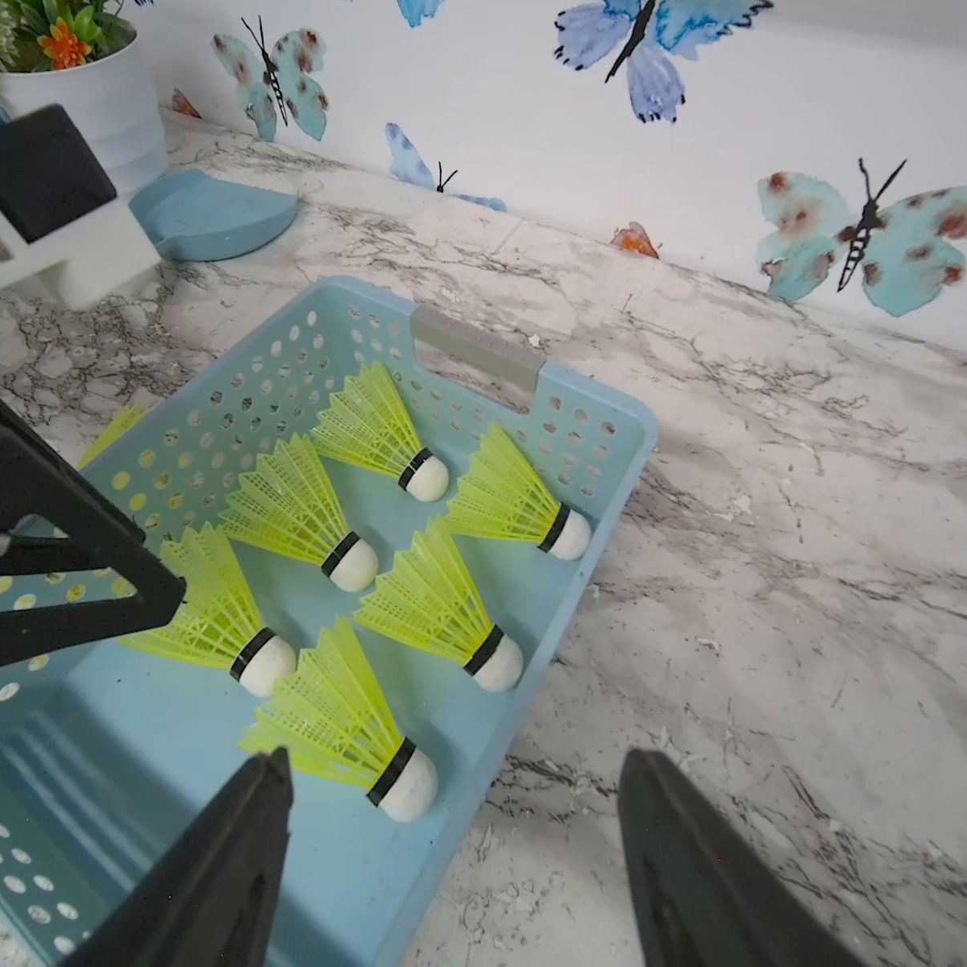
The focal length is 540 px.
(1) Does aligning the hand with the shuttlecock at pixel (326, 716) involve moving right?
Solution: no
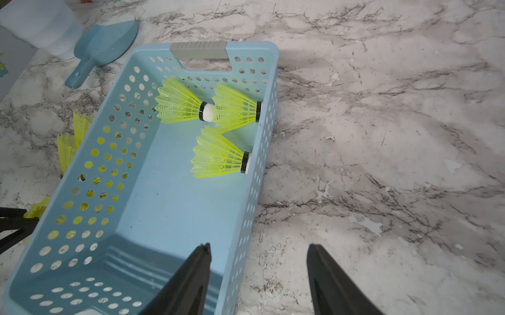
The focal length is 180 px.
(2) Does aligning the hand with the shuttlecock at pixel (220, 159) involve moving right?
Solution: no
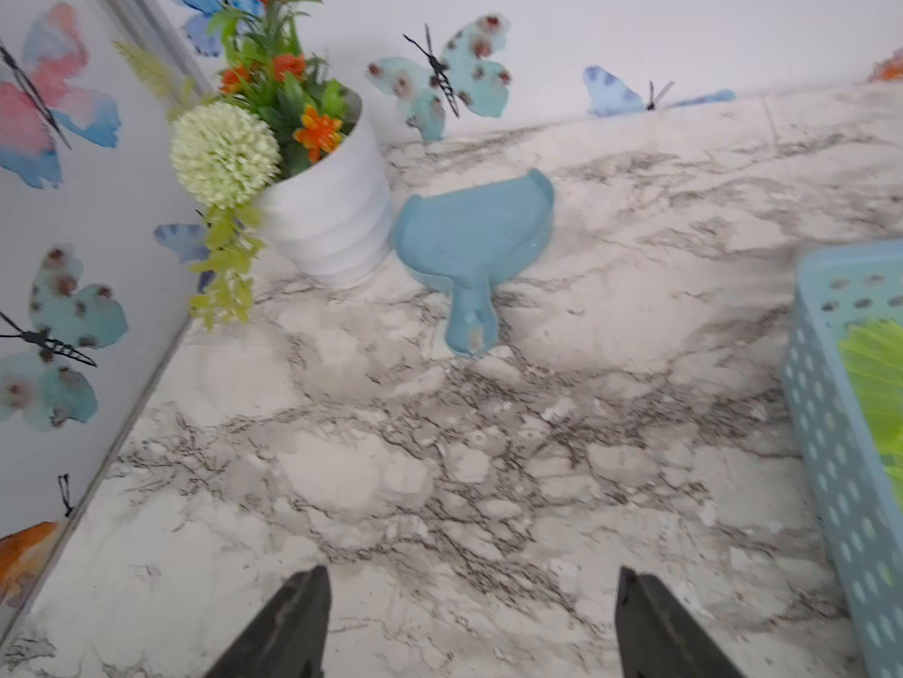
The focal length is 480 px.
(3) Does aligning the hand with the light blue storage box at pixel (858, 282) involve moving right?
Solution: yes
